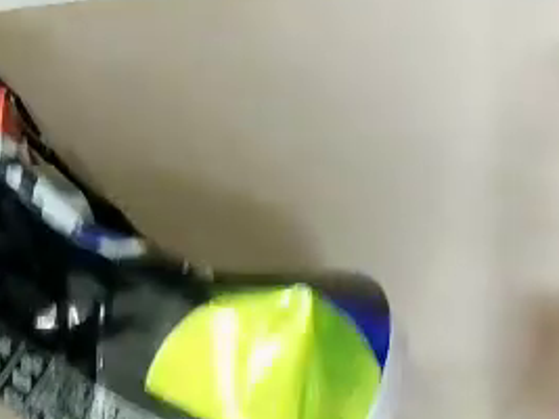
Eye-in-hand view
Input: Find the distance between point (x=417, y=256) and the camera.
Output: The depth is 14.7 centimeters.
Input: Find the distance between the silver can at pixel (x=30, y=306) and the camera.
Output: The depth is 10.0 centimeters.
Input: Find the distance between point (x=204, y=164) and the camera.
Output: The depth is 14.0 centimeters.
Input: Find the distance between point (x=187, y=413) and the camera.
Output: The depth is 9.9 centimeters.
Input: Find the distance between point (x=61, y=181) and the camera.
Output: The depth is 10.7 centimeters.
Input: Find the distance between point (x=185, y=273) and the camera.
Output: The depth is 10.6 centimeters.
